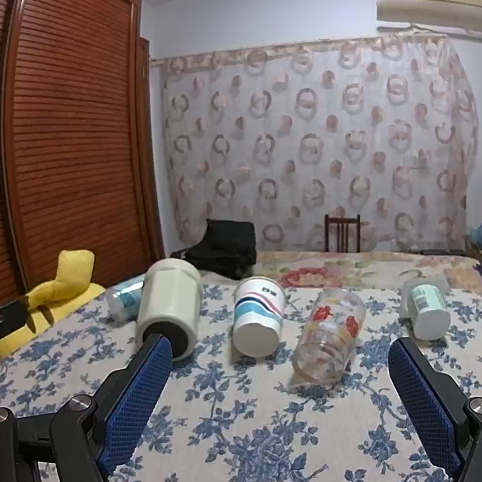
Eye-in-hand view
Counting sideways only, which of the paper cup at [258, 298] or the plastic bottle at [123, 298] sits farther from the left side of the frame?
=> The paper cup
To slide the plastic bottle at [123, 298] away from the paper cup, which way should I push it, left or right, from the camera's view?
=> Left
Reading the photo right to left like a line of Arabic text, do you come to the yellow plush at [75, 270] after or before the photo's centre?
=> After
